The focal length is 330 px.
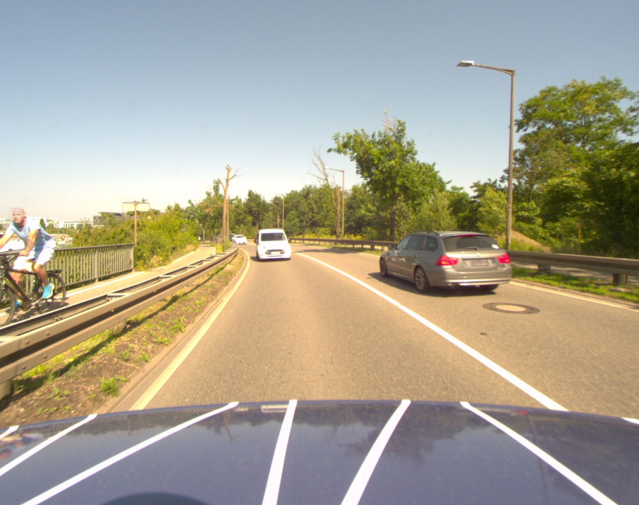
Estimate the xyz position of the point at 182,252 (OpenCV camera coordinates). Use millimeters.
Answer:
(-9260, -11, 21753)

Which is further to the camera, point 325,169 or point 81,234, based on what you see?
point 325,169

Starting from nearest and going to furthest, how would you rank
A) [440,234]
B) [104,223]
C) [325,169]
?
[104,223] < [440,234] < [325,169]

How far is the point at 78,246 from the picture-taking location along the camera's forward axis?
962cm

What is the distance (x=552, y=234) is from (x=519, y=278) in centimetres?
2529

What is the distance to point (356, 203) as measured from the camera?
57.4 metres

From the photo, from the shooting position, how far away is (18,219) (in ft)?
15.5

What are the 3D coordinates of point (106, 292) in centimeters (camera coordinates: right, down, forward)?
(-536, 102, 804)

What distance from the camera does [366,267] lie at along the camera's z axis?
47.8 feet

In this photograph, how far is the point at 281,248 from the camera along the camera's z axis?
1770cm

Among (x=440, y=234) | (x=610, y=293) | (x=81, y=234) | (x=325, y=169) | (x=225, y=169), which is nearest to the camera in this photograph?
(x=610, y=293)

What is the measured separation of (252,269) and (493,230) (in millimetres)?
16637

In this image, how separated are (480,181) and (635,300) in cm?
2520

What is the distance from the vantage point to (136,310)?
15.3ft

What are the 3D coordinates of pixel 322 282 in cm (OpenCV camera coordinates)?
(5, 95, 1083)

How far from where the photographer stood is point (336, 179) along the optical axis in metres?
36.6

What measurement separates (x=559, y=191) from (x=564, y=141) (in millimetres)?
14274

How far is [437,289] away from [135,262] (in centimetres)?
1042

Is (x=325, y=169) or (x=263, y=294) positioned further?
(x=325, y=169)

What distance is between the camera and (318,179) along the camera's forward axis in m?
32.3

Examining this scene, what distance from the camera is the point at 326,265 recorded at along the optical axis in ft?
52.8

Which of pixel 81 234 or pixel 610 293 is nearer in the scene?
pixel 610 293

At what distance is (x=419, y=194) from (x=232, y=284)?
1407cm
